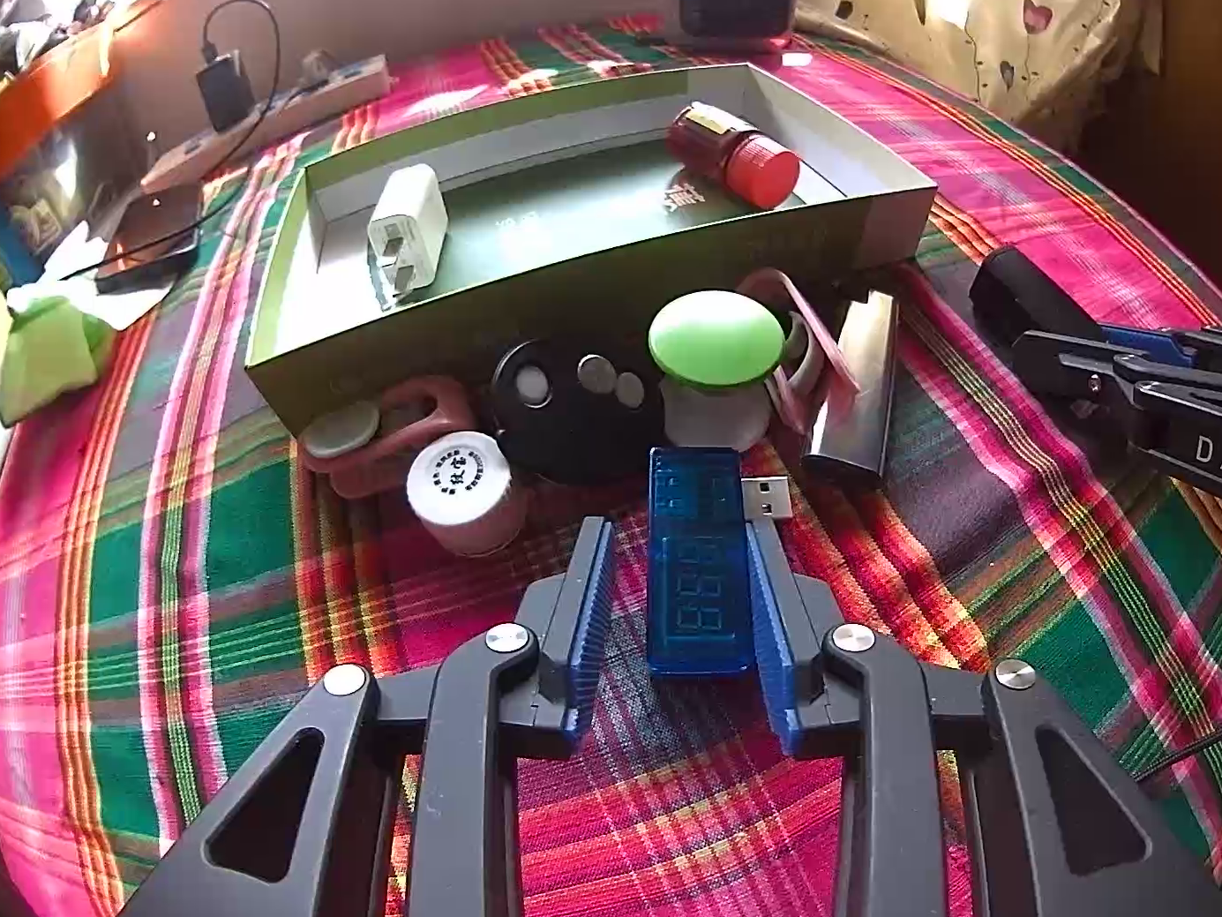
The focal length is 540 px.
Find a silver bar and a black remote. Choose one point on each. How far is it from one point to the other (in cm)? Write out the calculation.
Silver bar: at (856, 386), depth: about 13.9 cm
Black remote: at (569, 402), depth: about 13.2 cm
Gap across the image: about 7.4 cm
Depth gap = 13.9 - 13.2 = 0.7 cm
Total distance = sqrt(gap across the image^2 + depth gap^2) = sqrt(7.4^2 + 0.7^2) = 7.4 cm
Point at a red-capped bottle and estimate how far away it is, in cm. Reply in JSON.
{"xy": [734, 154], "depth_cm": 20.4}
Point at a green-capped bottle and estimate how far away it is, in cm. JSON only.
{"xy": [717, 359], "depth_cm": 12.7}
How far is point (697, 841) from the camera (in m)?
0.084
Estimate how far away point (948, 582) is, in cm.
12.2
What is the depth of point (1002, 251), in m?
0.172
